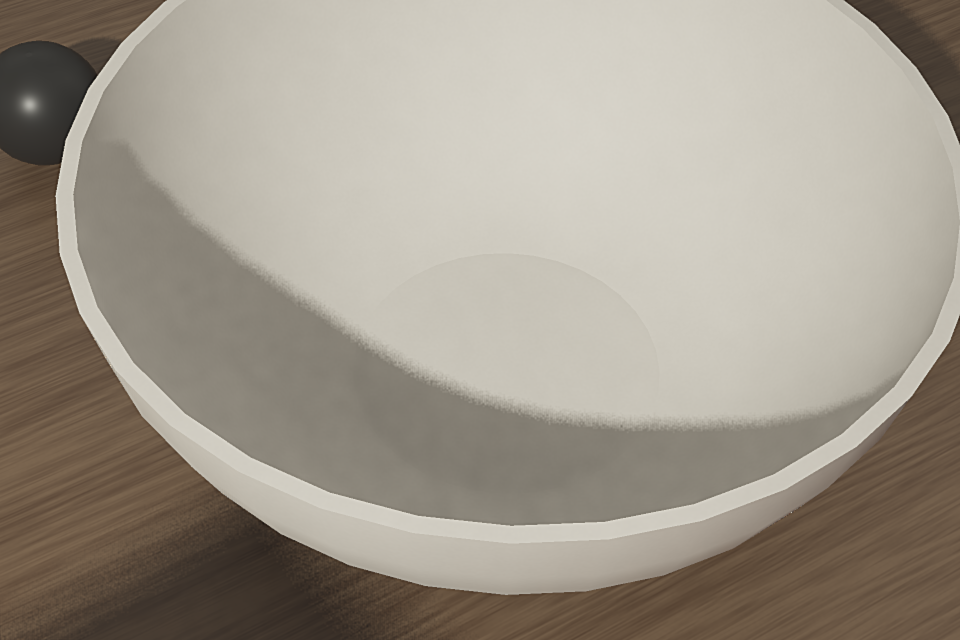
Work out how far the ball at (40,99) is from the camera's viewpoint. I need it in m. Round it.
0.33

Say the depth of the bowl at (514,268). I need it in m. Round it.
0.33

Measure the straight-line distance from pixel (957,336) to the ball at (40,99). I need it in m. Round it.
0.21

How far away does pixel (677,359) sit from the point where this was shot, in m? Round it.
0.31

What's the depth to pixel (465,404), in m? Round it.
0.30

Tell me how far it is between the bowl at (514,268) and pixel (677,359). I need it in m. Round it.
0.04

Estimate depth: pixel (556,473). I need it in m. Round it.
0.29

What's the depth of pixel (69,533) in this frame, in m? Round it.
0.29

